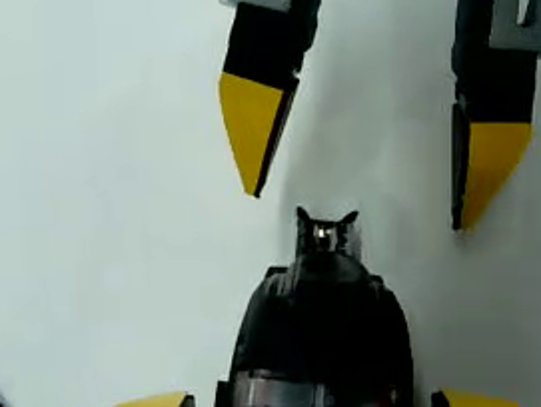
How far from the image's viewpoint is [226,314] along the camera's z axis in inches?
6.73

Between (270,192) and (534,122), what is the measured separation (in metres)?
0.15

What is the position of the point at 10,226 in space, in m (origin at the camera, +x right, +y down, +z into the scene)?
(-0.138, 0.013, 0.194)

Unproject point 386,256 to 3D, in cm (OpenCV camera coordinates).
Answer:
(4.9, 2.3, 17.4)

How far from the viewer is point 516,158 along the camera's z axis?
12.0cm

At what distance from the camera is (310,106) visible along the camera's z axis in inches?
8.06

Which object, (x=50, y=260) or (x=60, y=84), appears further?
(x=60, y=84)

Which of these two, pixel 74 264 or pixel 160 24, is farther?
pixel 160 24

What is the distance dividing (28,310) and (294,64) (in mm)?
165

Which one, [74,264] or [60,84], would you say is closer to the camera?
[74,264]

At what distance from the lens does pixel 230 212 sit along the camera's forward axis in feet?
0.61

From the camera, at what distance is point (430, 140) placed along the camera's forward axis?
7.60 inches

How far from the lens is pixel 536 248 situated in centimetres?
16.9

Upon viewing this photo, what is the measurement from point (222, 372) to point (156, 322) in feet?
0.12

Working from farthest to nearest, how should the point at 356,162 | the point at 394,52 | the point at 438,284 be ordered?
the point at 394,52 → the point at 356,162 → the point at 438,284

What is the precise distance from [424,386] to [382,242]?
0.210ft

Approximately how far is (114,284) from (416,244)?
0.13 metres

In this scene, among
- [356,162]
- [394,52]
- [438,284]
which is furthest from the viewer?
[394,52]

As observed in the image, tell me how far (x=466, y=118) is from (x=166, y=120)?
14.5 centimetres

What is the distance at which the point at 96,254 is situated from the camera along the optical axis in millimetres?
185

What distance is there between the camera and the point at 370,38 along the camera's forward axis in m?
0.22

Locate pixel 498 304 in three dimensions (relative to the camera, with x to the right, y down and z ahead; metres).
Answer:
(0.097, 0.045, 0.162)

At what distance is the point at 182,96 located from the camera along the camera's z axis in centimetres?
21.3
